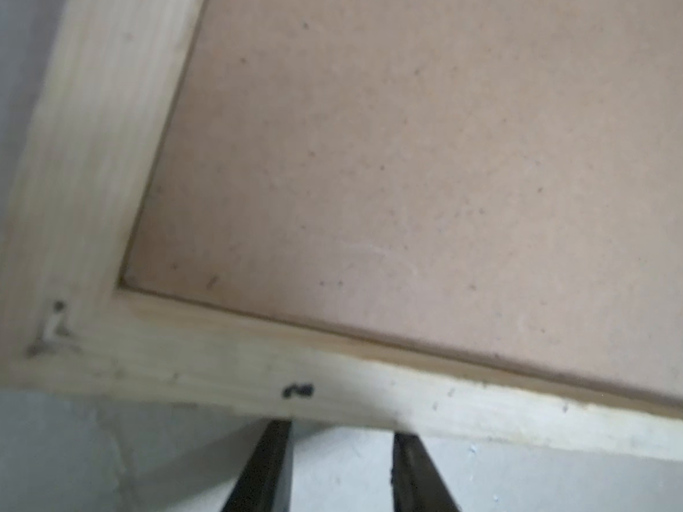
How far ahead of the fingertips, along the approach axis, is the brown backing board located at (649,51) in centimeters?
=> Approx. 5.4 centimetres.
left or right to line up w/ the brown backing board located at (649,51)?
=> It's right for the brown backing board located at (649,51).
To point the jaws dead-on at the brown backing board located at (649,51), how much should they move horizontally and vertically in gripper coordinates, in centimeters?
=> The alignment correction needed for the brown backing board located at (649,51) in the gripper frame is 8.8 centimetres to the right and 7.8 centimetres up.
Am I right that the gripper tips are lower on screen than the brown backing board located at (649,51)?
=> Yes.
